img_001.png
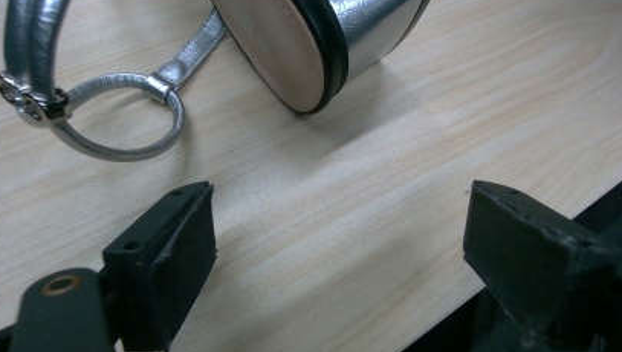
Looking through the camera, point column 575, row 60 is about 7 in away.
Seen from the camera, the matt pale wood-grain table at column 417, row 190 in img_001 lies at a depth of 5 in.
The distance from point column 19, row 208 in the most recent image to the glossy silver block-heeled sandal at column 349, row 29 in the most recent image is 5 in.
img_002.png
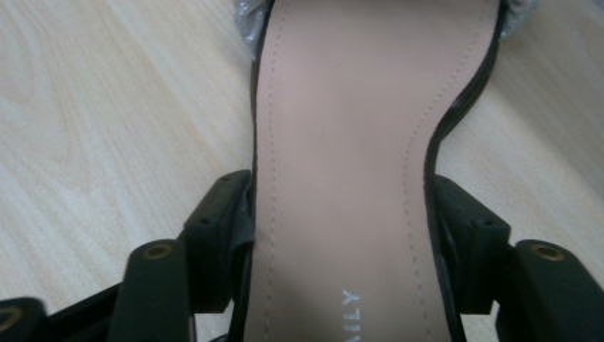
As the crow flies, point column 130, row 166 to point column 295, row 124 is 3 in.
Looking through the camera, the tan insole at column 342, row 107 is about 4 in away.
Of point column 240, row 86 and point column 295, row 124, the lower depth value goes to point column 295, row 124.
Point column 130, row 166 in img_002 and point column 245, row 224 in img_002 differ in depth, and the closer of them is point column 245, row 224 in img_002.
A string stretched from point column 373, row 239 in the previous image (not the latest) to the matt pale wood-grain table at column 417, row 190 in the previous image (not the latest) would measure 1 in.
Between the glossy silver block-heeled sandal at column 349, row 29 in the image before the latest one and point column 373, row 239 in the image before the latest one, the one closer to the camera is the glossy silver block-heeled sandal at column 349, row 29 in the image before the latest one.
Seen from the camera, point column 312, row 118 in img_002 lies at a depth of 4 in.
